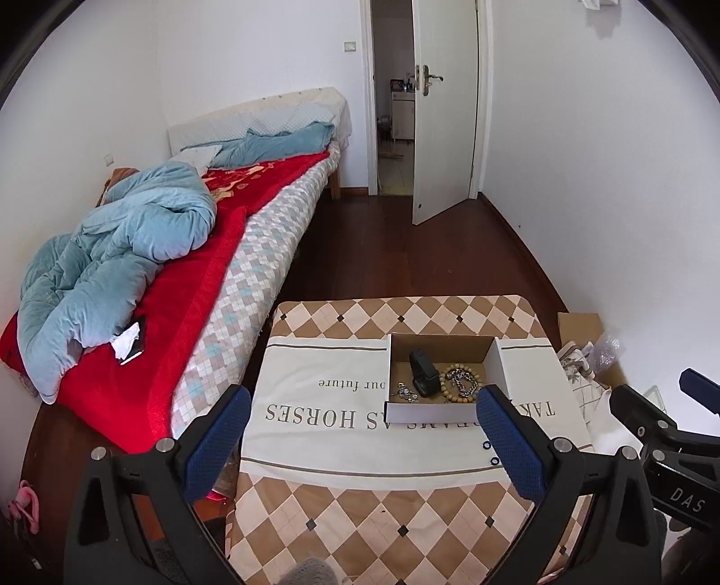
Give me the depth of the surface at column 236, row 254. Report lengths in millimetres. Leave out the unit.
703
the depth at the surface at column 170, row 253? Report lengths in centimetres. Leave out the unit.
62.6
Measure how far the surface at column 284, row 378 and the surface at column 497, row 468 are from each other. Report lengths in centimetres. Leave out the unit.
38.0
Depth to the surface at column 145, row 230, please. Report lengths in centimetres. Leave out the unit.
58.0
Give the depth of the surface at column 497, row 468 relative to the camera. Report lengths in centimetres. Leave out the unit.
32.0
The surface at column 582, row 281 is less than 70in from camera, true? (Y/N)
Y
